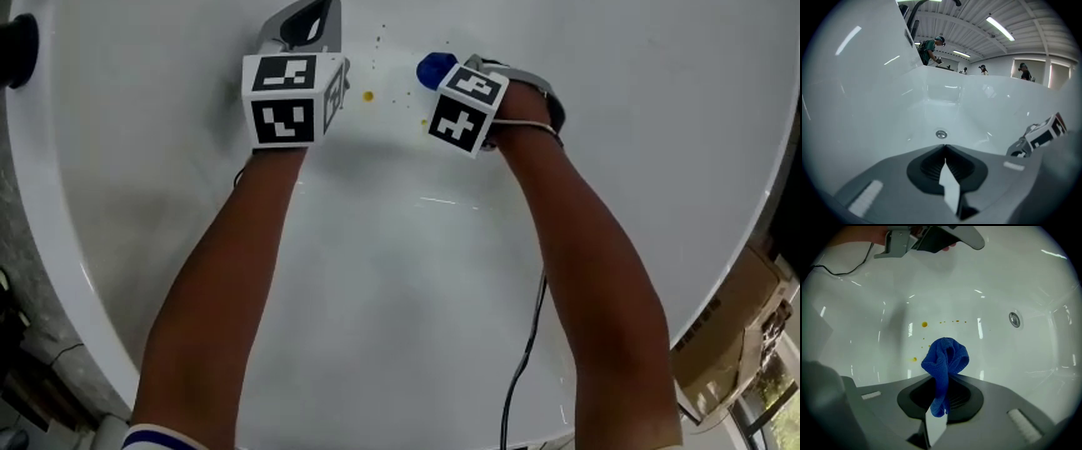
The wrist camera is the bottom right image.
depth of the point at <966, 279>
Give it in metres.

0.216 m

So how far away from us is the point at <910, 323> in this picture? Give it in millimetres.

205 mm

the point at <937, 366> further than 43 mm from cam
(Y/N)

Y

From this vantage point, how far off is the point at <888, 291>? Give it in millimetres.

196 mm

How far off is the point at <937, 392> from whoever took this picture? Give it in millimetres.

83 mm

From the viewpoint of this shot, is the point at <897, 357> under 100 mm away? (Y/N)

N

